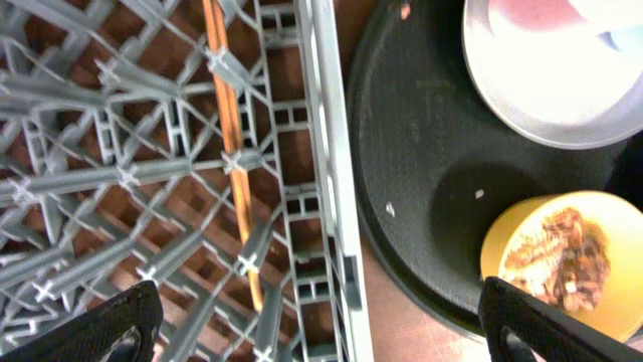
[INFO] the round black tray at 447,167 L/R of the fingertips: Right.
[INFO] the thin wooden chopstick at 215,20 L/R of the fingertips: Left.
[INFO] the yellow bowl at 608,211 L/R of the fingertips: Right.
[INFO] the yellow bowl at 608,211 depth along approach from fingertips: 13.7 cm.
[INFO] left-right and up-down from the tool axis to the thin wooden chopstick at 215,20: Left: 7.1 cm / up: 7.4 cm.
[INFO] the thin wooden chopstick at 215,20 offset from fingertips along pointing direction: 17.1 cm.
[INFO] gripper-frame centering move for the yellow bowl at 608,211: Right: 21.5 cm / down: 5.4 cm.
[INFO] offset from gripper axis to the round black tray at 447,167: Right: 10.2 cm / down: 3.4 cm.
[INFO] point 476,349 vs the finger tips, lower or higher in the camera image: Lower.
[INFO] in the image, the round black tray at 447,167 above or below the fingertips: Above.
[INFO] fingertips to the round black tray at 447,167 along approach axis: 17.3 cm.
